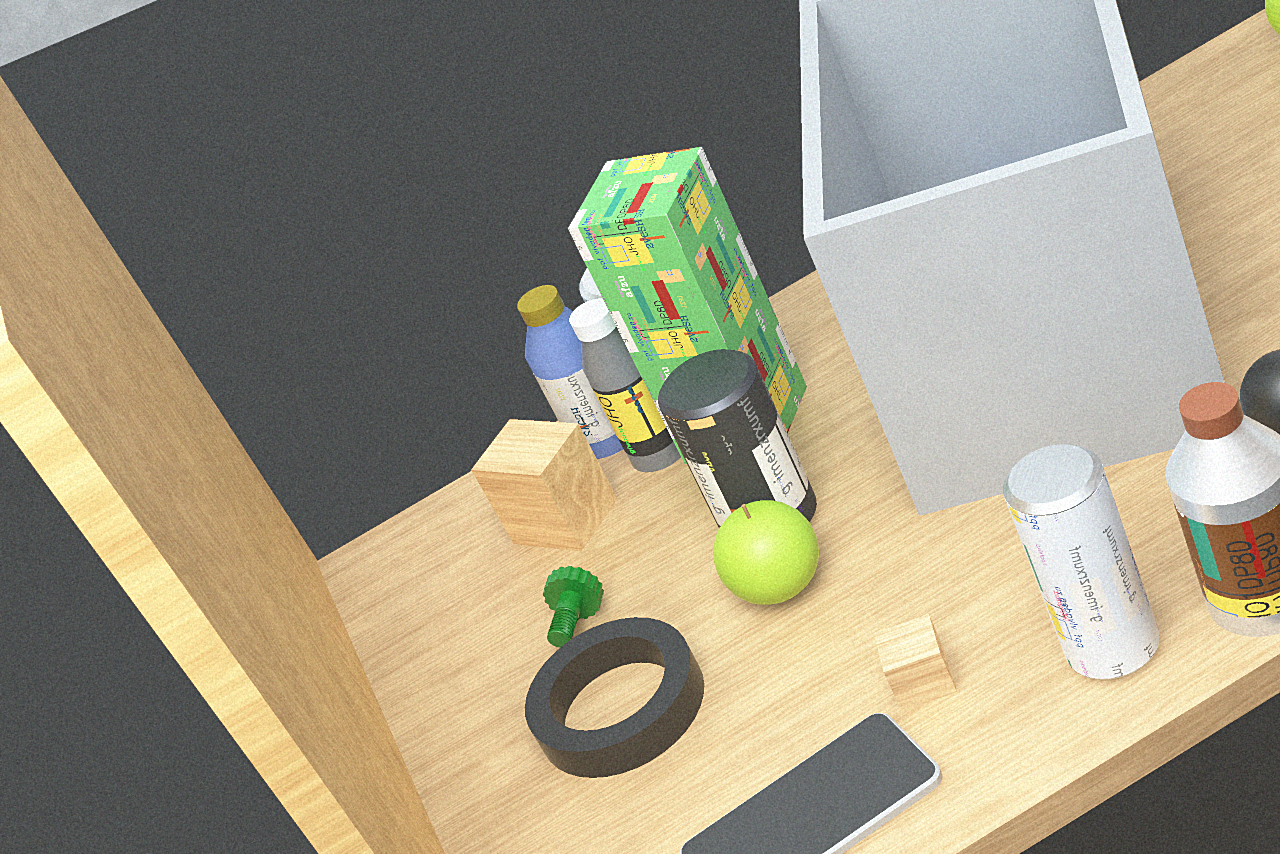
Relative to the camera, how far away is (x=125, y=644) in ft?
8.686

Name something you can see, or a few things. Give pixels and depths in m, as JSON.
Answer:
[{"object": "can", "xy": [733, 434], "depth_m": 1.270}]

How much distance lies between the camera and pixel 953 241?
1.172 meters

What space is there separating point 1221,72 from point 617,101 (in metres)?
1.817

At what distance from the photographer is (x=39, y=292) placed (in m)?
0.916

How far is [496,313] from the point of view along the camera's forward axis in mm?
2925

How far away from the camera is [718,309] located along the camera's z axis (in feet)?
4.389

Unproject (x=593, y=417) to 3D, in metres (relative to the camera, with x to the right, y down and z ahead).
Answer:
(-0.033, -0.007, 1.457)

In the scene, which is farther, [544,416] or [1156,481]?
[544,416]

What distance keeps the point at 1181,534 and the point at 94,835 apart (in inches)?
61.37

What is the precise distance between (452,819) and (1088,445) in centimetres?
44.8

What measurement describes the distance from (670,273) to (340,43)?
274.9 cm

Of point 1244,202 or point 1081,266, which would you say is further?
point 1244,202

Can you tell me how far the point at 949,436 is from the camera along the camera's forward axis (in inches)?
49.54

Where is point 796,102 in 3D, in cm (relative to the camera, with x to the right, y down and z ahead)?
(23.2, -48.1, 305.9)

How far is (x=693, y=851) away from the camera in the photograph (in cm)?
114.4

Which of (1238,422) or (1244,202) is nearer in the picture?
(1238,422)

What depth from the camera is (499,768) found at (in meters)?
1.270
